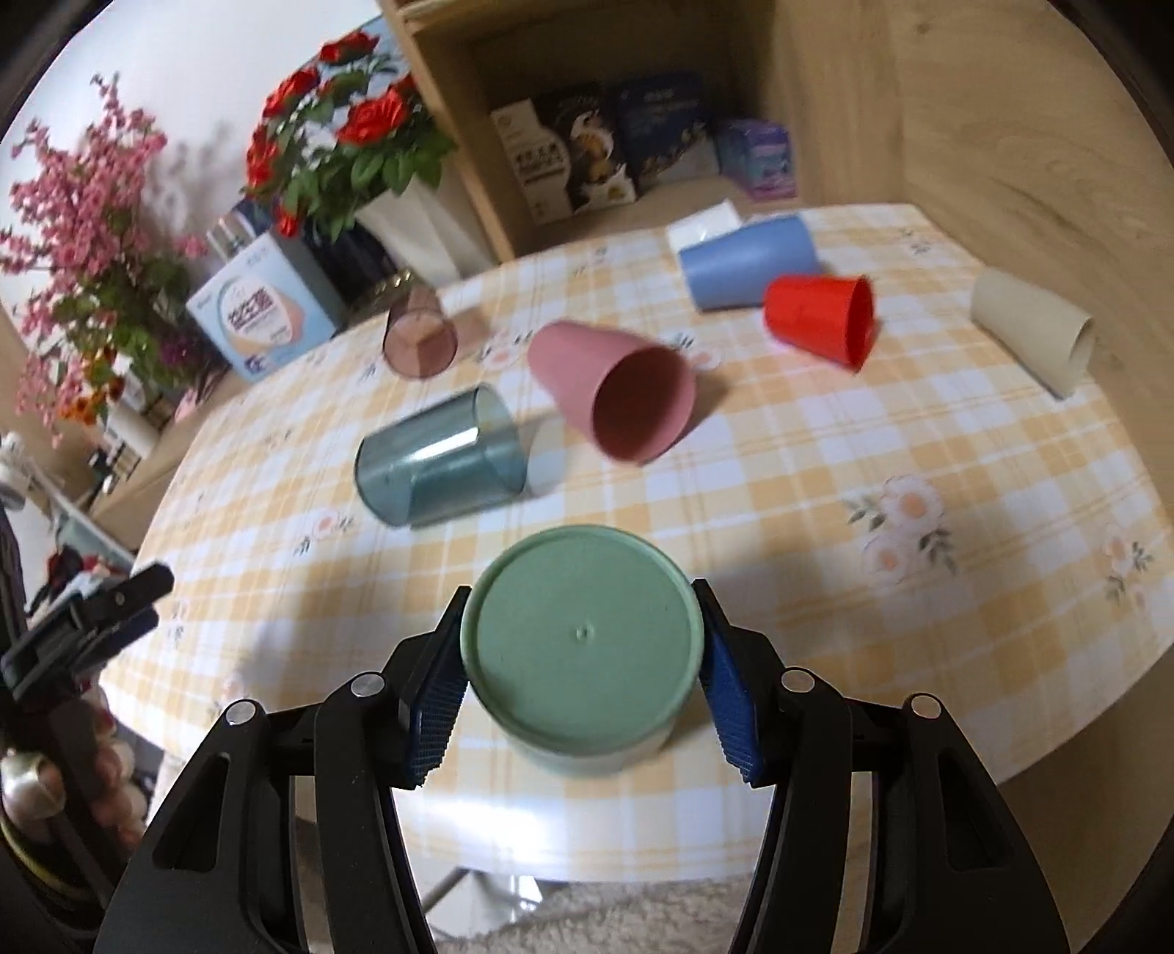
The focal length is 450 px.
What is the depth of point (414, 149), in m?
0.364
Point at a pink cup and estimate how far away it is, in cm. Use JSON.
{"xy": [621, 389], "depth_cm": 28.9}
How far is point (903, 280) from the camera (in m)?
0.304
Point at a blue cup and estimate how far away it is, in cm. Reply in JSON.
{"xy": [731, 269], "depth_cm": 29.7}
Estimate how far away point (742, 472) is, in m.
0.243
